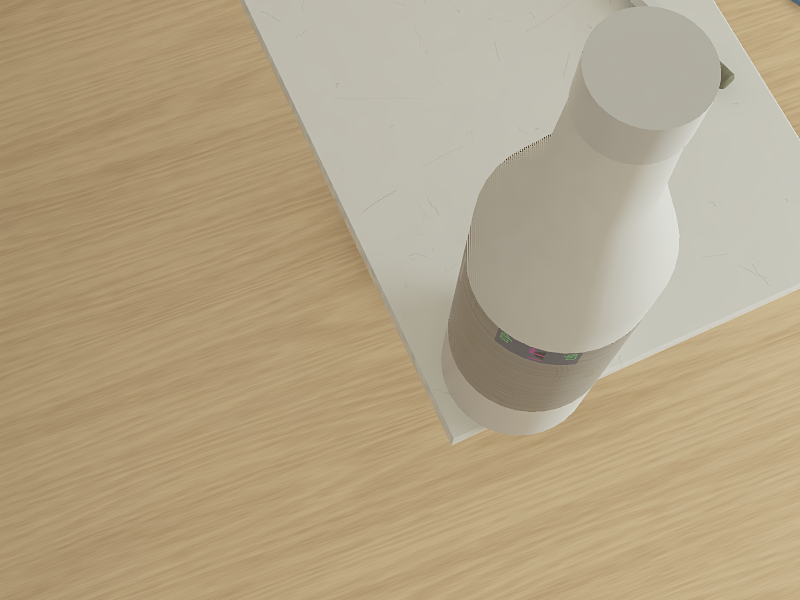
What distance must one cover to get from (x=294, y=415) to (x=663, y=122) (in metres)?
0.38

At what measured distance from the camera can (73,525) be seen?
57.4 cm

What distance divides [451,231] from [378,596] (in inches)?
7.57

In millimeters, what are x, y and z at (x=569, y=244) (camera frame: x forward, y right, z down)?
(304, 44, -14)

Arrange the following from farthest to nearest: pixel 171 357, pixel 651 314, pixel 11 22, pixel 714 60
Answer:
1. pixel 11 22
2. pixel 171 357
3. pixel 651 314
4. pixel 714 60

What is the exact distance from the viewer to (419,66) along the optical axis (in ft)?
1.68

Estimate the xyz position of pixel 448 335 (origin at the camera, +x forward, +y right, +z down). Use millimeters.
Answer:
(430, 18, 13)

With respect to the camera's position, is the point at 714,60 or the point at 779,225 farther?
the point at 779,225

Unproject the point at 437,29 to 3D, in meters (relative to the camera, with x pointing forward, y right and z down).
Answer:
(0.518, 0.016, -0.119)

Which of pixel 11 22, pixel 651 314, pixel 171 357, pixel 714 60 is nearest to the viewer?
pixel 714 60

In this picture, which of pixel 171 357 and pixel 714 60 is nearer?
pixel 714 60

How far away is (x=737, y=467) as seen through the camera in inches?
23.38

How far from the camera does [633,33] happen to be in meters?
0.25

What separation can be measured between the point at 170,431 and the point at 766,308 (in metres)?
0.32

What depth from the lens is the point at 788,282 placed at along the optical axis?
0.48 m

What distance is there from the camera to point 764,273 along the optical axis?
0.48 m

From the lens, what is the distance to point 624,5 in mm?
525

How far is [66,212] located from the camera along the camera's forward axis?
0.63 m

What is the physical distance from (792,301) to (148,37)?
382 mm

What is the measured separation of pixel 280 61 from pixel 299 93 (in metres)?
0.02

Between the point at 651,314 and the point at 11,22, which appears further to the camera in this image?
the point at 11,22

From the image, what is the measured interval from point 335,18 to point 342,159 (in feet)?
0.22

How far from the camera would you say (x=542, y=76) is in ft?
1.68
